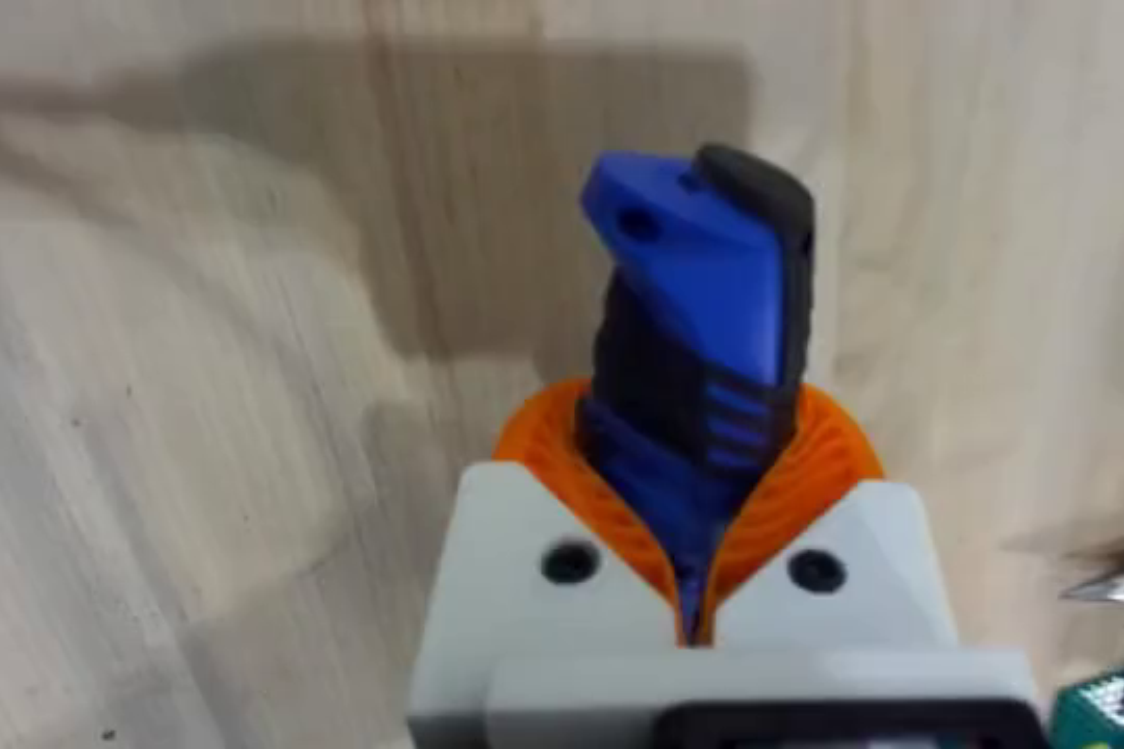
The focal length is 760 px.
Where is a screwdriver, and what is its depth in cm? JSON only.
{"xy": [700, 313], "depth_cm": 15.3}
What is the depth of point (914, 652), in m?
0.12
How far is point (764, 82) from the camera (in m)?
0.23
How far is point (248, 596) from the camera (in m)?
0.24
